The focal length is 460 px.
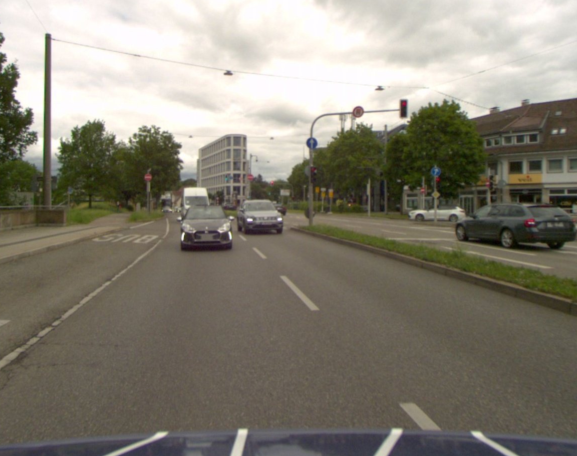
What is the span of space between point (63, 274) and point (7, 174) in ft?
49.1

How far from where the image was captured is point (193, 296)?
805cm

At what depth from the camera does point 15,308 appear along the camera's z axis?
22.6ft

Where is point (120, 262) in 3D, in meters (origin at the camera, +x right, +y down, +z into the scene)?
(-4.75, 0.95, 12.32)

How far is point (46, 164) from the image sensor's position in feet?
79.8

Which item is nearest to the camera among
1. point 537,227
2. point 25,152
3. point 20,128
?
point 537,227

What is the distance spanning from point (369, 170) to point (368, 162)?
313 cm

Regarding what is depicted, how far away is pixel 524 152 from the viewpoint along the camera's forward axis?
1849 inches

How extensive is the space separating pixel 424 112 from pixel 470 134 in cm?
454

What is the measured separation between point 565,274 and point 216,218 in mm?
10160

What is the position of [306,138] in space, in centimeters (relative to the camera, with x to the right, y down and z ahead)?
(73, -459, 2306)

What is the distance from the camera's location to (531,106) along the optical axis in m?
51.6

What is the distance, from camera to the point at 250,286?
9.24 metres

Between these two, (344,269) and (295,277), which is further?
(344,269)

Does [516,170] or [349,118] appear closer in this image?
[349,118]

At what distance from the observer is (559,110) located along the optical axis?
4918 centimetres

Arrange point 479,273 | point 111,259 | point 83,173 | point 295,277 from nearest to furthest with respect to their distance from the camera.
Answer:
point 479,273
point 295,277
point 111,259
point 83,173

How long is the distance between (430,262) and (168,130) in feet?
127

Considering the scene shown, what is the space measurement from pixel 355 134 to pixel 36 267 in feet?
208

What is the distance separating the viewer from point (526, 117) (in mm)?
50380

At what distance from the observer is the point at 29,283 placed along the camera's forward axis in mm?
8920

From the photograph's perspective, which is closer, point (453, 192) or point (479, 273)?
point (479, 273)

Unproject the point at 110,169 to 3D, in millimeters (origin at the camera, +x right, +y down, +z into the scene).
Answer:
(-25220, -8186, 61258)
